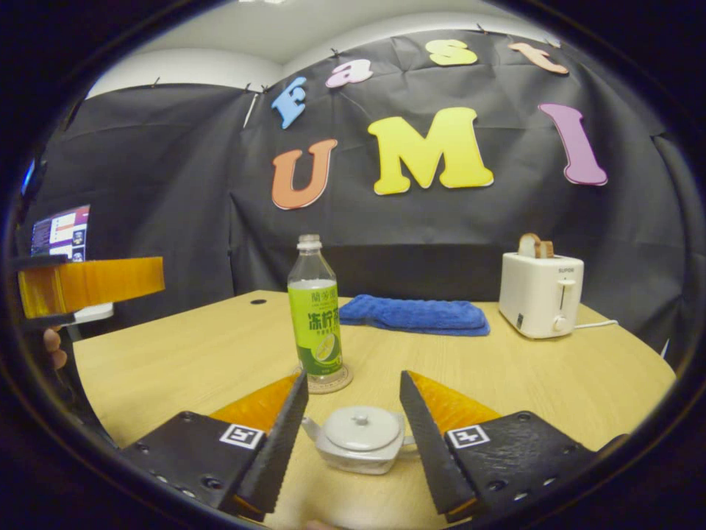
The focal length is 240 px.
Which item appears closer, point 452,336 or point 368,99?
point 452,336

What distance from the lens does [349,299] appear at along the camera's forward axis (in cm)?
72.5

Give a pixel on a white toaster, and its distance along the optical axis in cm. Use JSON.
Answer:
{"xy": [540, 294], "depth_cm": 29.4}

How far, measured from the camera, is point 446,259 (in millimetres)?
586

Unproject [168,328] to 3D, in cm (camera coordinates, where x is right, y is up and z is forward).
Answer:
(-48.8, -18.6, 46.4)

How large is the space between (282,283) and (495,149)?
0.88m

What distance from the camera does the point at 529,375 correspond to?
215 mm

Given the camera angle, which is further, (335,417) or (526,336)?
(526,336)

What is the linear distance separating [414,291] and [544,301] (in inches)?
15.05

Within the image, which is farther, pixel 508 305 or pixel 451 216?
pixel 451 216

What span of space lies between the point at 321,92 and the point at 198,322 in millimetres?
1126

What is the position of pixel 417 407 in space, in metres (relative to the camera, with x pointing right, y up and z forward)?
(0.033, -0.084, 0.100)

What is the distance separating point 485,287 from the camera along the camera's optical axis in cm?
54.6

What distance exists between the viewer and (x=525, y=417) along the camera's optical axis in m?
0.06

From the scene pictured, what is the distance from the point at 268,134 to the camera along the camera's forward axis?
37.16 inches

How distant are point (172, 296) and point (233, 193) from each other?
61.4cm

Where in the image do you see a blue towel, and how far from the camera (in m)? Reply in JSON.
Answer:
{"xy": [417, 314], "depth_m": 0.477}

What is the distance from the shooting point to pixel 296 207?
83.6 cm

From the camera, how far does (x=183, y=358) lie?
318mm

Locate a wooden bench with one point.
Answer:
[546,375]

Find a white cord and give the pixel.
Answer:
(596,324)
